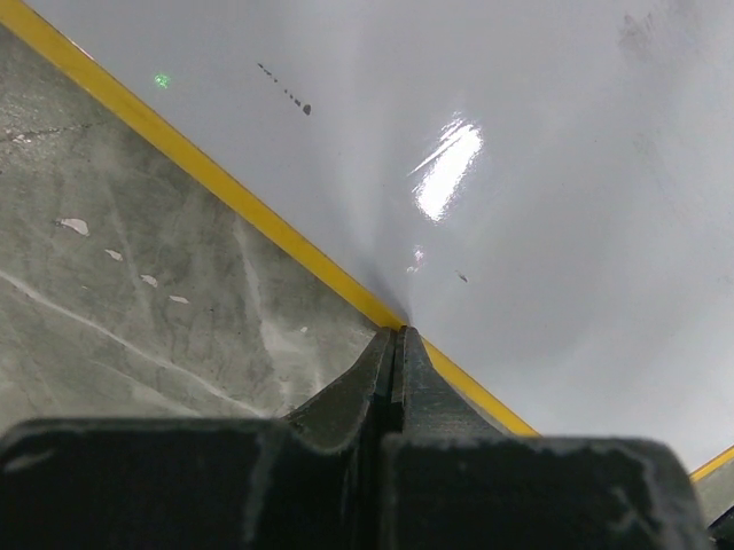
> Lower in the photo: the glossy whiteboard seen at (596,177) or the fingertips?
The fingertips are lower in the photo.
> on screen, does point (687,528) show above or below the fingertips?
In the photo, point (687,528) is below the fingertips.
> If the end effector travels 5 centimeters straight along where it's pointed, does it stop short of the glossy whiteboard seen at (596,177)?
no
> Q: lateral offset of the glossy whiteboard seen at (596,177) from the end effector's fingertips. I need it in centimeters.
5.7 centimeters right, approximately.
